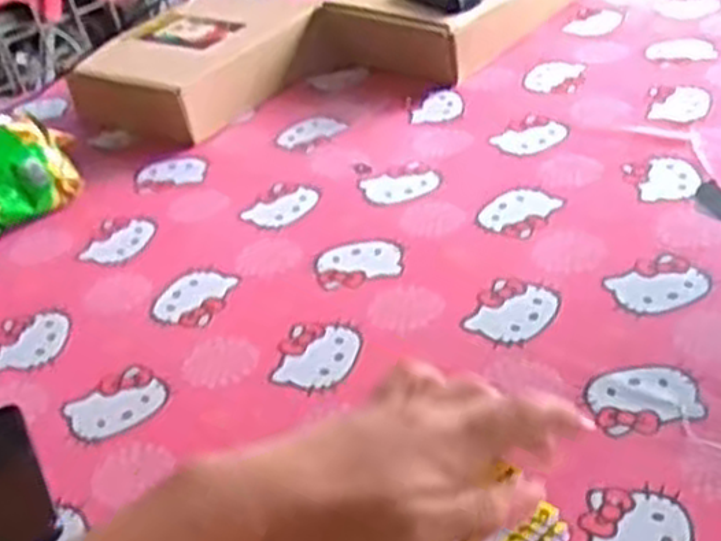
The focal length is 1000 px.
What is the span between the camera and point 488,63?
1226 millimetres

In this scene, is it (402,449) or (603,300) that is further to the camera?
(603,300)

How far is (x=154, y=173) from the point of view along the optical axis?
116.7cm

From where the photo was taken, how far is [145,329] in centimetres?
92.9

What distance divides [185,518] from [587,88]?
901mm

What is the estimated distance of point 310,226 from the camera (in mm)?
1011

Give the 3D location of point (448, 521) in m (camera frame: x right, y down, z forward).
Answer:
(0.033, 0.095, 0.375)

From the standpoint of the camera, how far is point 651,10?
129.4 centimetres

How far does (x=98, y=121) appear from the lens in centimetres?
128.7

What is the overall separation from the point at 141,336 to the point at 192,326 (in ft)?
0.15

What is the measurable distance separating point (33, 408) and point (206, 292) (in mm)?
181

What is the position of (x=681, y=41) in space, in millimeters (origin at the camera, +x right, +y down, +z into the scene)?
(392, -280, 1209)

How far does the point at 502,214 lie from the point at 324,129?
0.970ft

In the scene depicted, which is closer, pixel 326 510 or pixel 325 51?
pixel 326 510

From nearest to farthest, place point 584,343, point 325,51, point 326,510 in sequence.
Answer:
point 326,510 < point 584,343 < point 325,51

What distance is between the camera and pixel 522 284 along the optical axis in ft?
2.83

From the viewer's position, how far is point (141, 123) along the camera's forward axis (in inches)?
49.59

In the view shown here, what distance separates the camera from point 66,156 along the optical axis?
1.17 metres

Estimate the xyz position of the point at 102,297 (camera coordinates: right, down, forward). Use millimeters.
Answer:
(-239, 27, 976)

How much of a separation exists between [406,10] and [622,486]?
0.77 meters

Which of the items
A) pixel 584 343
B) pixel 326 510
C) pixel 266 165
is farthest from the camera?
pixel 266 165

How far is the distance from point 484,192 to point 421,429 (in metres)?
0.62

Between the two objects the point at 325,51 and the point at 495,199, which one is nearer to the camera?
the point at 495,199
